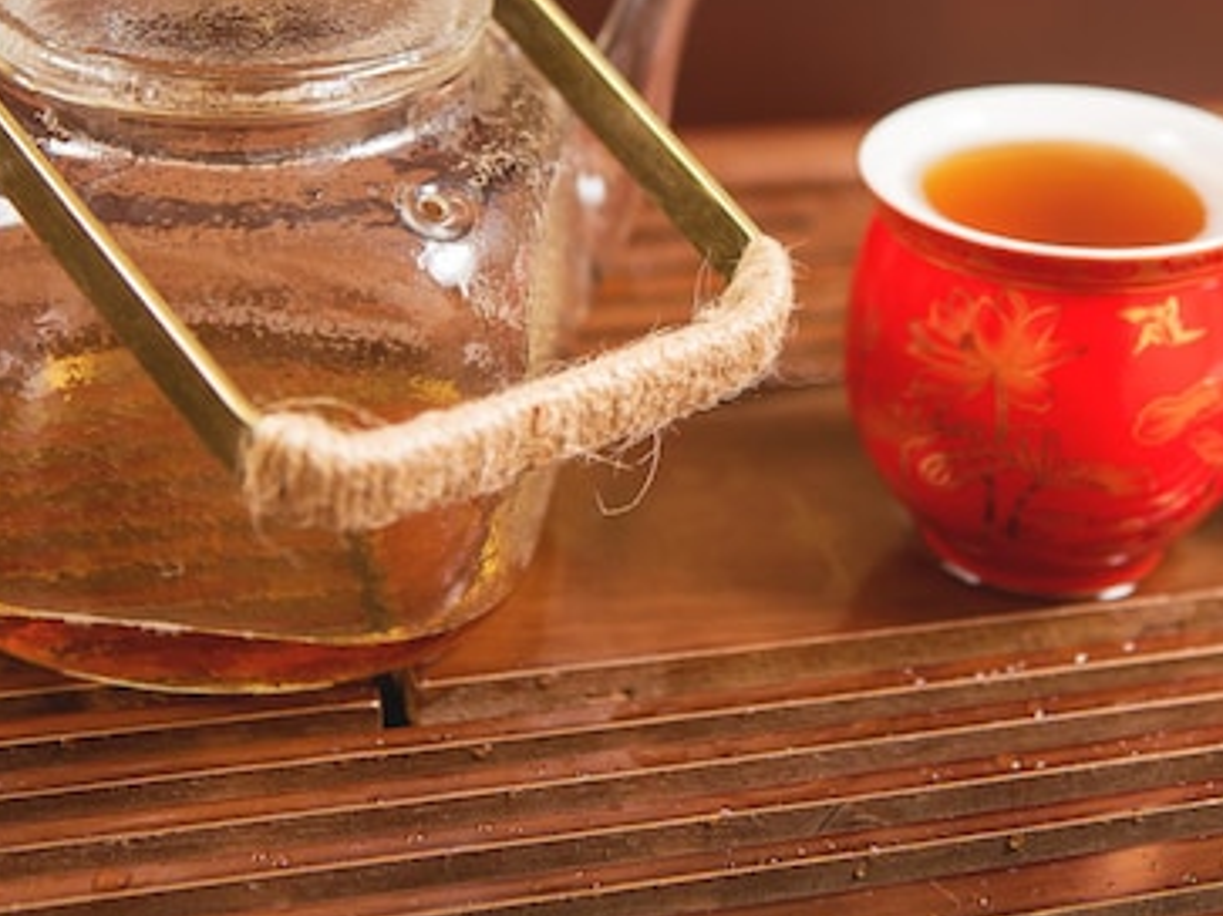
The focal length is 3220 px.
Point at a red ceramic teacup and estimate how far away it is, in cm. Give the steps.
Pixel: (1062, 328)
Edges: (1042, 591), (1083, 92)
Apparent size = sqrt((1083 - 1042)^2 + (591 - 92)^2) = 501 px
Physical size: about 7.9 cm
Distance from the camera = focal length * physical size / apparent size = 3220 * 7.9 / 501 = 50.8 cm
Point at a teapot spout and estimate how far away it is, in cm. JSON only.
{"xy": [645, 55], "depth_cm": 56.3}
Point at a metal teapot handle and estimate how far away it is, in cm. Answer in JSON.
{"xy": [480, 426], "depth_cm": 43.5}
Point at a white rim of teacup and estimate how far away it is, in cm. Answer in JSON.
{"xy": [1089, 119], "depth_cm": 54.1}
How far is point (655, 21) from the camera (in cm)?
56.4
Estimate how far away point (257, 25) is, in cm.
47.1
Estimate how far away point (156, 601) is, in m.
0.480
